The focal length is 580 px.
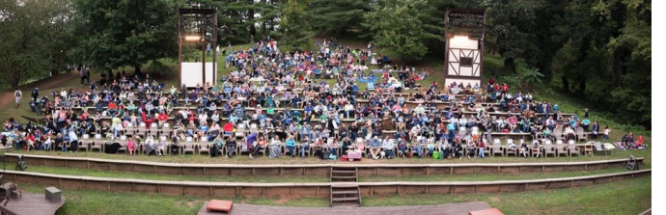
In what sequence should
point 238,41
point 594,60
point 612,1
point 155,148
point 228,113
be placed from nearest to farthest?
point 155,148
point 228,113
point 612,1
point 594,60
point 238,41

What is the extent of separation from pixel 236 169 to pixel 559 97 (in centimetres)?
2398

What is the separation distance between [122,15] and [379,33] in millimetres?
16641

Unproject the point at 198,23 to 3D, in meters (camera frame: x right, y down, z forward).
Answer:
(-7.87, -4.91, 33.62)

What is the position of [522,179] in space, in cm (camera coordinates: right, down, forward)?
(675, 258, 2047)

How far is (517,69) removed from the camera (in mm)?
40906

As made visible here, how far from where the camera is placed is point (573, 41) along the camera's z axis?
37156 millimetres

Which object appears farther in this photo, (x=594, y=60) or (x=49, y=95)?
(x=594, y=60)

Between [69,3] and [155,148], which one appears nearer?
[155,148]

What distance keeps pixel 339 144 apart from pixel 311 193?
3.69m

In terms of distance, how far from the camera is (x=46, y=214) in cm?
1560

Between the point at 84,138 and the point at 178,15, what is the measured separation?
14193 millimetres

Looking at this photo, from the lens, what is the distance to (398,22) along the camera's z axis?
38312 millimetres

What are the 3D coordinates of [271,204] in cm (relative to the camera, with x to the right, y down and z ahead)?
(-196, 312, 1841)

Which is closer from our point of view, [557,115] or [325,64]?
[557,115]

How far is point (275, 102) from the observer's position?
2822 cm

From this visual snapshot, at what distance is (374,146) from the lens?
22.2 meters

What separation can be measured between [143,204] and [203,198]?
1896 mm

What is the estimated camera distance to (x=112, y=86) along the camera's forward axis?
31.0m

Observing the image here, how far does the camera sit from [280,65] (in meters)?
36.3

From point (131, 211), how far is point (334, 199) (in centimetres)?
628

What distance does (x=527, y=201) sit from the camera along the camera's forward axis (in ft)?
61.0

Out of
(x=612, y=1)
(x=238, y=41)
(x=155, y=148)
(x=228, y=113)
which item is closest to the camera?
(x=155, y=148)
